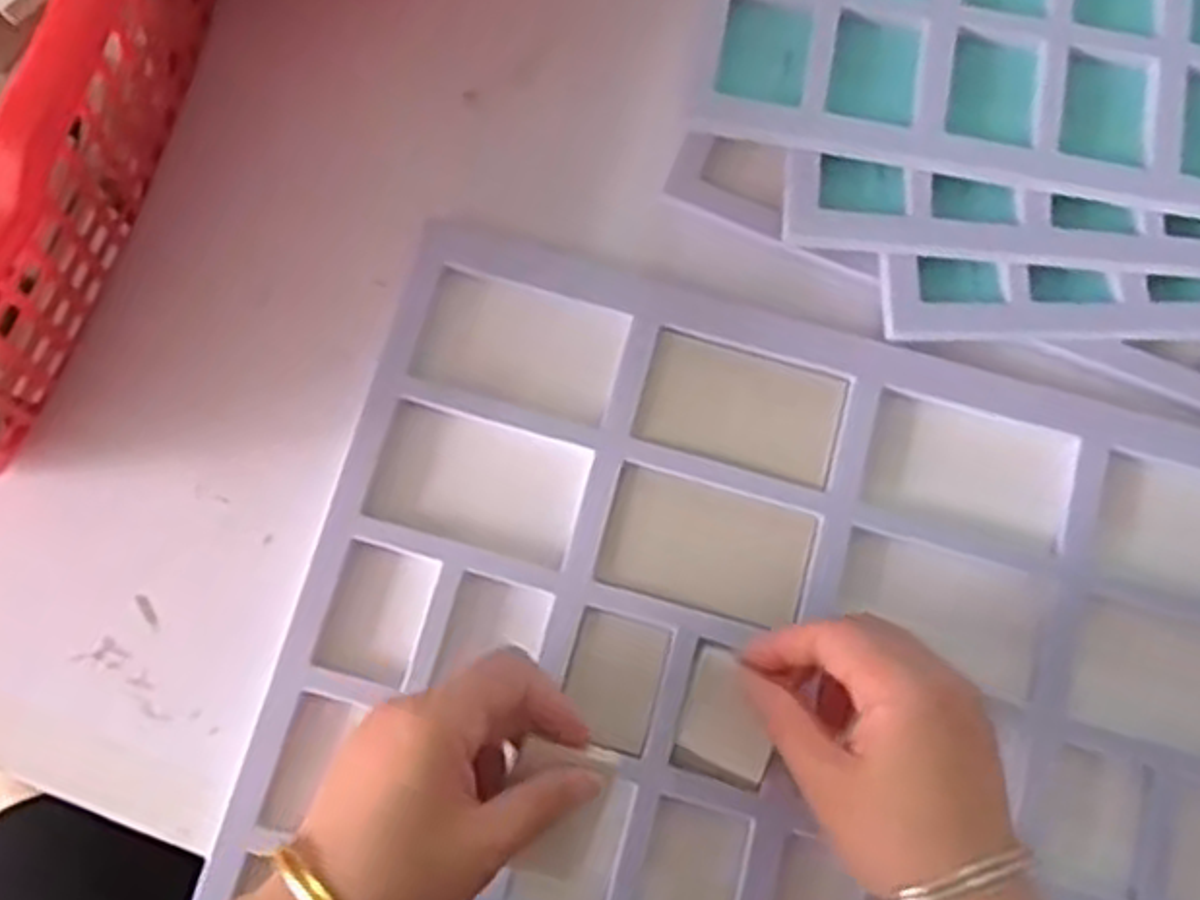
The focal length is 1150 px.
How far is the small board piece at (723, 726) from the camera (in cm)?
47.3
